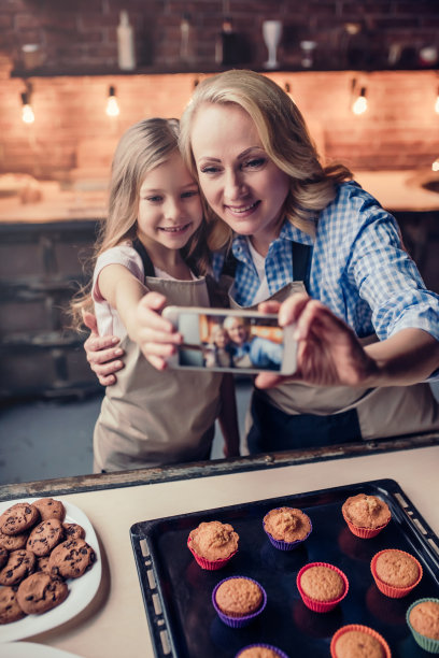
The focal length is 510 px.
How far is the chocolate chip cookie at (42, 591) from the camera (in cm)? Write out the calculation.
Opposite edges: (16, 593), (68, 593)
True size ≈ 7.9 cm
Size in pixels = 68 − 16 = 52 px
Depth = focal length × true size ÷ size in pixels = 510 × 7.9 ÷ 52 = 77.5 cm
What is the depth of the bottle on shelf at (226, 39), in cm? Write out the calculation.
Opposite edges: (226, 18), (226, 66)
True size ≈ 26.7 cm
Size in pixels = 66 − 18 = 48 px
Depth = focal length × true size ÷ size in pixels = 510 × 26.7 ÷ 48 = 283.7 cm
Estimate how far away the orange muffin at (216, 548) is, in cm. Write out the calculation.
Opposite edges: (187, 545), (238, 545)
True size ≈ 8.5 cm
Size in pixels = 238 − 187 = 51 px
Depth = focal length × true size ÷ size in pixels = 510 × 8.5 ÷ 51 = 85.0 cm
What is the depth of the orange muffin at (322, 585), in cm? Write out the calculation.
Opposite edges: (296, 587), (349, 587)
True size ≈ 8.1 cm
Size in pixels = 349 − 296 = 53 px
Depth = focal length × true size ÷ size in pixels = 510 × 8.1 ÷ 53 = 77.9 cm
